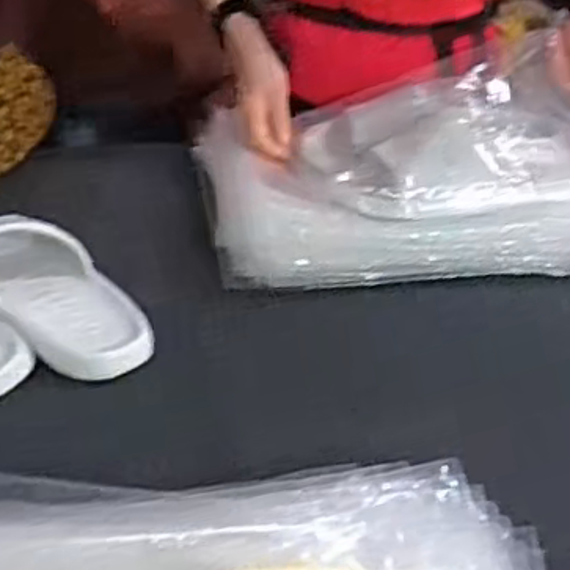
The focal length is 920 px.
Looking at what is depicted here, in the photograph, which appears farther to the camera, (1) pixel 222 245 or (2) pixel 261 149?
(2) pixel 261 149

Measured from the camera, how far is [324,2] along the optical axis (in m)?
1.067

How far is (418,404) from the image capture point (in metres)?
1.005

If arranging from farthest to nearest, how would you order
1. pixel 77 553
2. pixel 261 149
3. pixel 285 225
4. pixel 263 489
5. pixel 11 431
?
pixel 261 149
pixel 285 225
pixel 11 431
pixel 263 489
pixel 77 553

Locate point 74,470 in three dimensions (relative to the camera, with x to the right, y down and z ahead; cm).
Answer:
(-16.4, 14.5, 71.7)

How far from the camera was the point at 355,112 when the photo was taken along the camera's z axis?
3.285 feet

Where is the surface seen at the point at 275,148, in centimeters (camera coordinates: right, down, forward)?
(-1.0, -14.5, 100.4)

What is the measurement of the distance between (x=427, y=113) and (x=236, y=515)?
1.687 feet

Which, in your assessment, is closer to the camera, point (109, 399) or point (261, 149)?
point (109, 399)

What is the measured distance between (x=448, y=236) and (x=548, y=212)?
0.103 m

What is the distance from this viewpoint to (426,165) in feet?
2.916

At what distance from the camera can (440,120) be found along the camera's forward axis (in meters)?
0.911

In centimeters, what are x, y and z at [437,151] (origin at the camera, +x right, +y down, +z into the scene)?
(14.7, -12.7, 89.3)

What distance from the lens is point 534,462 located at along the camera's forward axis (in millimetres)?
1001

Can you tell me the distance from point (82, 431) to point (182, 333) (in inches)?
4.87

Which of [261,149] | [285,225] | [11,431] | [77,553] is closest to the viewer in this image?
[77,553]

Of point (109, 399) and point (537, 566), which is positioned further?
point (109, 399)

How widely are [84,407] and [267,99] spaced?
427 mm

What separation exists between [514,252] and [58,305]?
42.5cm

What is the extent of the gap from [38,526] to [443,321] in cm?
53.7

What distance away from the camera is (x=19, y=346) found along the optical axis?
0.751 meters

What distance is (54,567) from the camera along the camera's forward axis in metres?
0.531

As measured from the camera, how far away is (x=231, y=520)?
56.2 centimetres
